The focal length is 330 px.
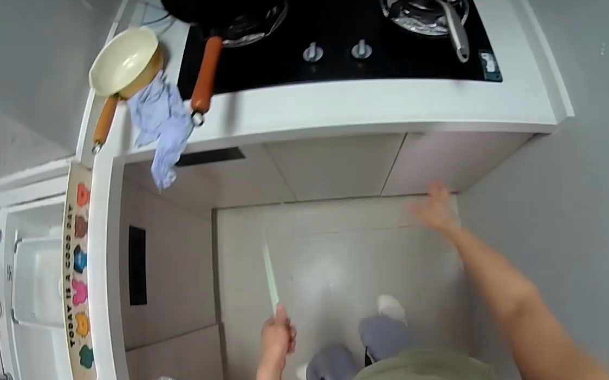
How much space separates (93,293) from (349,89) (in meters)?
0.682

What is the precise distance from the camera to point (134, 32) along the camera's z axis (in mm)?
670

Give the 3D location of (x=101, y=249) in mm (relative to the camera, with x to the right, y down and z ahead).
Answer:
(-434, 112, 604)

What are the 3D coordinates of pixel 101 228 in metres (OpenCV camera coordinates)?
(-0.437, 0.070, 0.617)

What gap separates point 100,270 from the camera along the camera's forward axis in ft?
1.938

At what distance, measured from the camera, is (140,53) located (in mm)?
704

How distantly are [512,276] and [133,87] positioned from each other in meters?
0.803

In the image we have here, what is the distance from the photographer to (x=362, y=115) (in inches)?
24.81

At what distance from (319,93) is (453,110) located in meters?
0.269

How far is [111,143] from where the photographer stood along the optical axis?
67.4cm

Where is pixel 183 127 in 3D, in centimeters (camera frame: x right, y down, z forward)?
(-24.8, -13.0, 64.1)

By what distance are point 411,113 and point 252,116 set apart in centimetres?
31.2

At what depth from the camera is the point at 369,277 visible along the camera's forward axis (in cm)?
122.9

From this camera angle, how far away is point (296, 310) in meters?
1.199

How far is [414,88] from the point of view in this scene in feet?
2.053

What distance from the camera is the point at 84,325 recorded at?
55.1 cm

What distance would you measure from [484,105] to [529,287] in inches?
15.85

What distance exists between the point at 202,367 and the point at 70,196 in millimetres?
701
